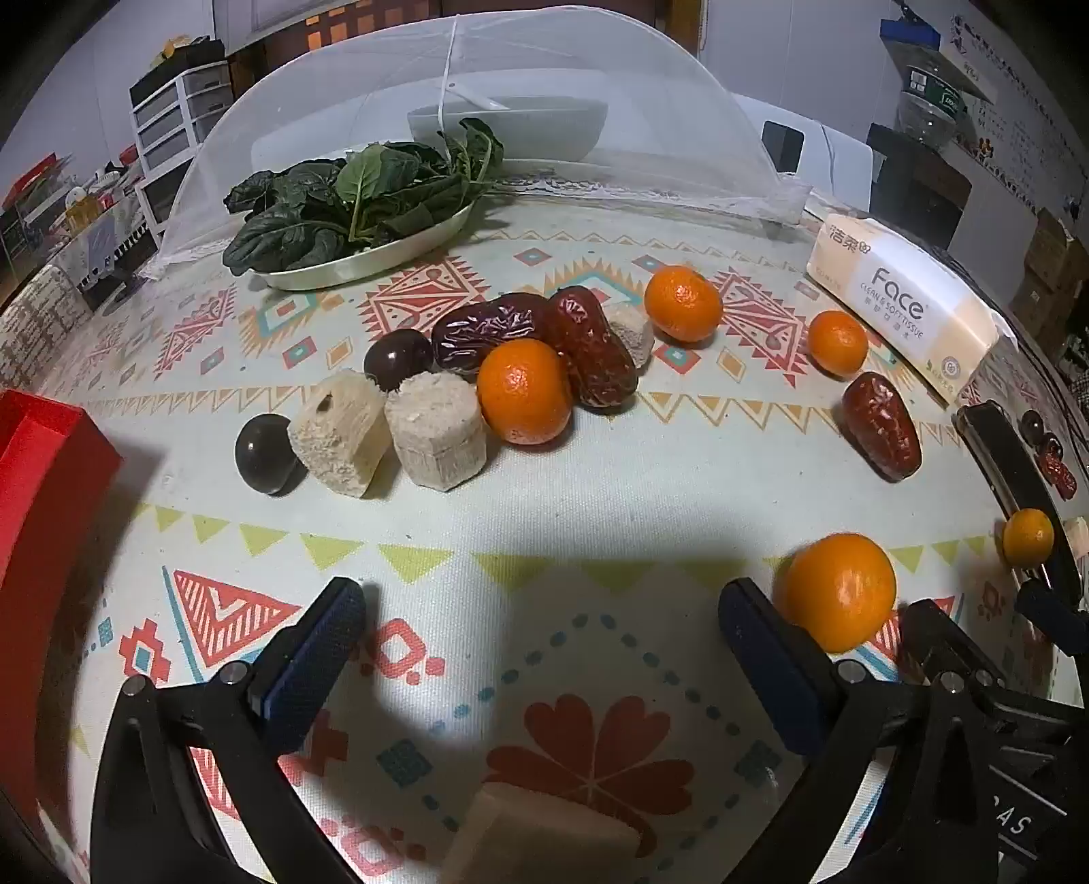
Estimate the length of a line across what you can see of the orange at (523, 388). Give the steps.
Actual size ≈ 3.3 cm
Endpoints: (511, 341), (537, 443)
Apparent size = sqrt((537 - 511)^2 + (443 - 341)^2) = 105 px
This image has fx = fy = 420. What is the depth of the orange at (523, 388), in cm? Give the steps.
Distance from the camera = focal length * actual size / apparent size = 420 * 3.3 / 105 = 13.2 cm
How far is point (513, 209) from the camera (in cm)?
28.3
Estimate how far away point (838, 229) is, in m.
0.19
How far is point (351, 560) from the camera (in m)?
0.12
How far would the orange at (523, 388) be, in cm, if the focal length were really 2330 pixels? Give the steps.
Distance from the camera = focal length * actual size / apparent size = 2330 * 3.3 / 105 = 73.2 cm
